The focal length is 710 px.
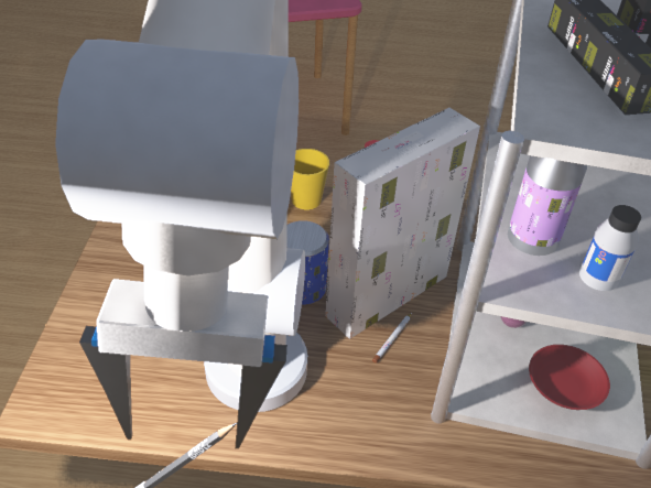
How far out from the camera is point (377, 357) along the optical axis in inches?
39.19

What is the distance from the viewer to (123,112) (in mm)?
370

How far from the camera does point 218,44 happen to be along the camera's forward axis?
1.347 feet

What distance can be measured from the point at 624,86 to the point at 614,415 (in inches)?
18.51

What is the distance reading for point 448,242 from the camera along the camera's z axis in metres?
1.062

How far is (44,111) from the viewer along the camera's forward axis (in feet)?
8.151

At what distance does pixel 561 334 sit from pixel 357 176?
1.355ft

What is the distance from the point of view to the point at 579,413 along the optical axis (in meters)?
0.930

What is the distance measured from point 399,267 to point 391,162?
19.2 cm

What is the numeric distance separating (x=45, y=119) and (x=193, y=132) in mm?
2293

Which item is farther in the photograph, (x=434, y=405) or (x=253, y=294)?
(x=434, y=405)

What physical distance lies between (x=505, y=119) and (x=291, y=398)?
73.99 inches

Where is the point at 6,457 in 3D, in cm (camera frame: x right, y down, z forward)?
(-68.6, 45.9, 153.5)

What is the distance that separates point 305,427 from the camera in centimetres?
91.8

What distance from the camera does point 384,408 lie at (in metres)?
0.944

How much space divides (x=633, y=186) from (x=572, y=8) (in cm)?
30.4

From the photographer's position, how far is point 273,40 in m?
0.622

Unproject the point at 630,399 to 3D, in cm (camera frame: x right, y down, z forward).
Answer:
(40.9, 20.8, 95.0)

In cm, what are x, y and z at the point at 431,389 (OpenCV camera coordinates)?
(14.4, 19.8, 96.9)
